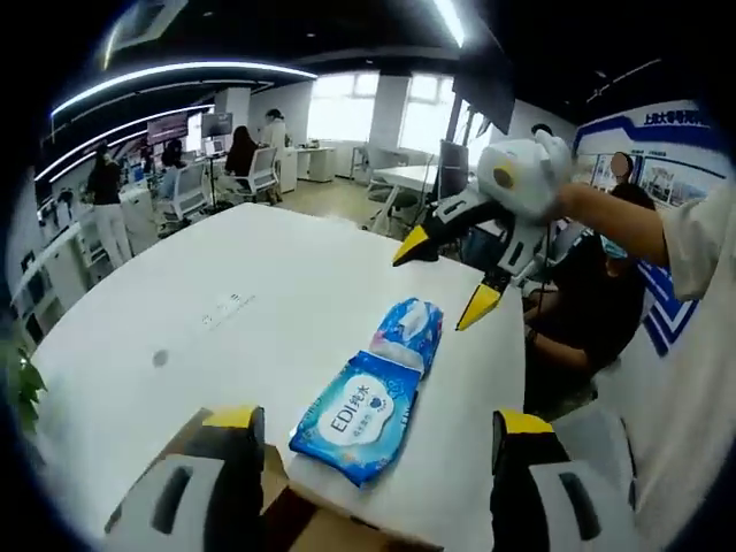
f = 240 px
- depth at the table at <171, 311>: 0.386m.
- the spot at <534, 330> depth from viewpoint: 0.794m.
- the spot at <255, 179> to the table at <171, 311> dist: 2.480m.
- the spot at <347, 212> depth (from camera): 3.012m.
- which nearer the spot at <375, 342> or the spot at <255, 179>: The spot at <375, 342>.
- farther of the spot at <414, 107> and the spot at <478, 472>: The spot at <414, 107>.
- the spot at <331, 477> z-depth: 0.233m.
